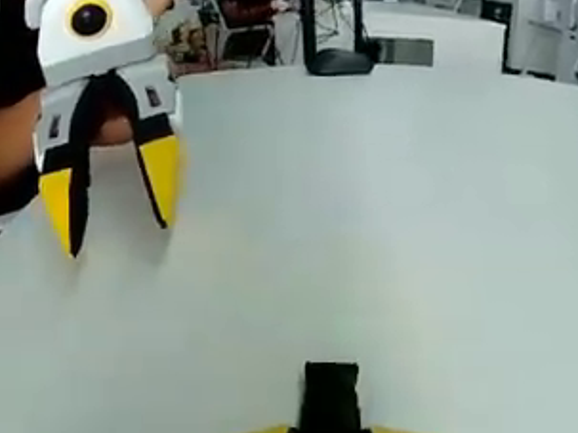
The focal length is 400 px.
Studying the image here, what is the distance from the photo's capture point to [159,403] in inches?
5.46

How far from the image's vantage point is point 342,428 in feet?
0.38

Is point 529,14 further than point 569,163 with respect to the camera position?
Yes

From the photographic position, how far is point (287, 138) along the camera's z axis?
0.36 m

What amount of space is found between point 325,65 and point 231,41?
1774mm

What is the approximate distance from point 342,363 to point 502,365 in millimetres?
66

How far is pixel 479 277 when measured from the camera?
0.602 feet

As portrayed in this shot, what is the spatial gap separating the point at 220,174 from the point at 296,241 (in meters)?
0.11

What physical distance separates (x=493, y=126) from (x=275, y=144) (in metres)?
0.22

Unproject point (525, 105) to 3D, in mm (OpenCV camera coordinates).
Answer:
(299, -152, 443)

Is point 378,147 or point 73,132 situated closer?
point 73,132

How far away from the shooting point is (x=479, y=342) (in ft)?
0.49

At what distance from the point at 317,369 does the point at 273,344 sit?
27mm

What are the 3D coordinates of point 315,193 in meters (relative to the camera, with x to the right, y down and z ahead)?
(0.017, -0.015, 0.267)

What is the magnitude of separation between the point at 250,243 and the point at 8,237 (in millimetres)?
202

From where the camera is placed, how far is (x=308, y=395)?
130mm

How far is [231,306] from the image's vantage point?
7.19 inches

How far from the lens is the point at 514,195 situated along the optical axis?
249mm

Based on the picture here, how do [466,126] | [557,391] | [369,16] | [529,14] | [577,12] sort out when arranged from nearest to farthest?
[557,391], [466,126], [369,16], [577,12], [529,14]

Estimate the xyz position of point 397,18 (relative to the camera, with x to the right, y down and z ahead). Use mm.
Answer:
(516, -1015, 1808)

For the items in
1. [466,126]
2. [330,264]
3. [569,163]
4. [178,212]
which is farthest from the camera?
[466,126]

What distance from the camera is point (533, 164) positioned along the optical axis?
0.29 m

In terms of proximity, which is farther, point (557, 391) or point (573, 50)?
point (573, 50)
